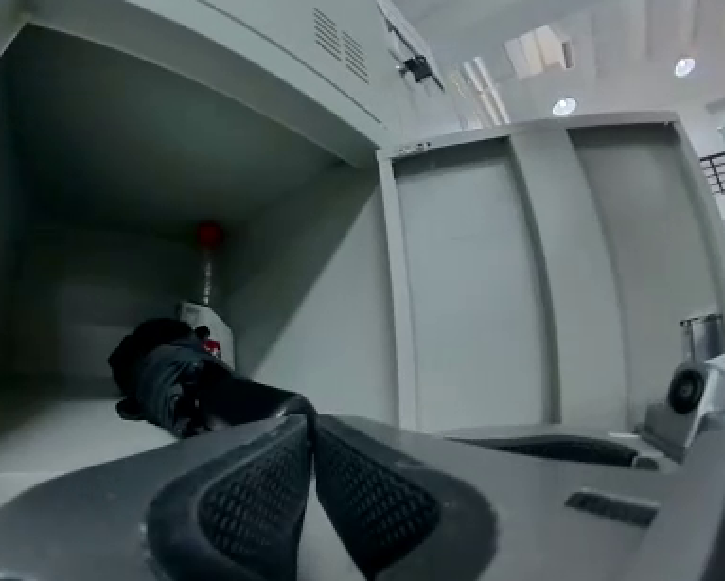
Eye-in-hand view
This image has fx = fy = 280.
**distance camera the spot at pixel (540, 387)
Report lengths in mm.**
About 168 millimetres.

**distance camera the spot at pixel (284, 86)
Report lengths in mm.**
About 142 millimetres.

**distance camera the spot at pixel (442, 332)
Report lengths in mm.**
About 195 millimetres.

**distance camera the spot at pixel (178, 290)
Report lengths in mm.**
About 360 millimetres.

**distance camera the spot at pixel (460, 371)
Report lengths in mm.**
About 186 millimetres.

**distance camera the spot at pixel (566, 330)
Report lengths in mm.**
About 162 millimetres.

